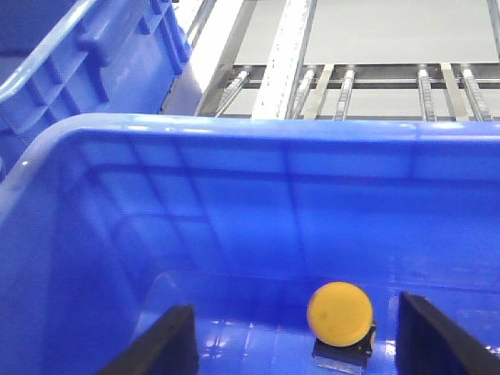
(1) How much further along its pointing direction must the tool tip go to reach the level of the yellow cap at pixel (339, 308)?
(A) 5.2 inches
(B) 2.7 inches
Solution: (A) 5.2 inches
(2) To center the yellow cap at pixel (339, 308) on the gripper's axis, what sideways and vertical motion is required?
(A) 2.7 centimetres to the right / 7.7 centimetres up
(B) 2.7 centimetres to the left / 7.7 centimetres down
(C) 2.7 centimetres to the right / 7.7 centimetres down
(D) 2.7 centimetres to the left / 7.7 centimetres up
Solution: (C) 2.7 centimetres to the right / 7.7 centimetres down
